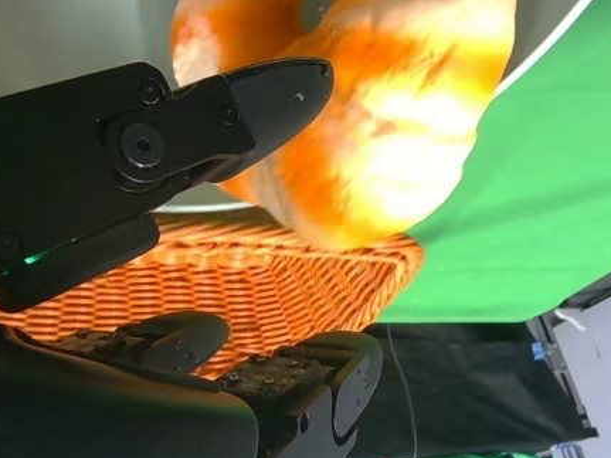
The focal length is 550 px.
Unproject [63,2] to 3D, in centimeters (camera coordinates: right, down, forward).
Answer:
(-9.0, -8.4, 20.5)

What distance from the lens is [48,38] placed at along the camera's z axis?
205mm

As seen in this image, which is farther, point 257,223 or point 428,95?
point 257,223

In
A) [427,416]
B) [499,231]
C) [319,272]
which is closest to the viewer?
[319,272]

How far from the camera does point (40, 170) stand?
0.07 meters

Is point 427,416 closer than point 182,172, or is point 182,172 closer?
point 182,172

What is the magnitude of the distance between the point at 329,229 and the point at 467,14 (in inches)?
2.45

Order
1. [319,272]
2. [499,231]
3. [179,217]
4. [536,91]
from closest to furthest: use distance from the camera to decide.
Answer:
[179,217] < [536,91] < [319,272] < [499,231]

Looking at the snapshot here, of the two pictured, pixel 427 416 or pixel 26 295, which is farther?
pixel 427 416

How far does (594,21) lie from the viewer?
0.28m

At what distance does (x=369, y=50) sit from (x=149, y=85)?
7.0cm

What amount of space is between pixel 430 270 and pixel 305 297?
14.3 centimetres

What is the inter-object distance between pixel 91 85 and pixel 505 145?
31.8 centimetres

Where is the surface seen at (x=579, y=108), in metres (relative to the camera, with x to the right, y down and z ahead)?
(0.161, -0.071, 0.339)

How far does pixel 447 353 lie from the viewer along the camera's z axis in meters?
1.01

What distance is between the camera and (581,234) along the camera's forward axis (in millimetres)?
481

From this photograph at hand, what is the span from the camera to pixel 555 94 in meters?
0.32

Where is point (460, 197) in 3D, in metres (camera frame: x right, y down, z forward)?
(0.107, -0.021, 0.395)

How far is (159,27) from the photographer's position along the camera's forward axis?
0.23 meters

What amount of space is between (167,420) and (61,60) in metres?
0.19

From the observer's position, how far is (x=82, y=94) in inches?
3.04

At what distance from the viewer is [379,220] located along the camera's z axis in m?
0.16
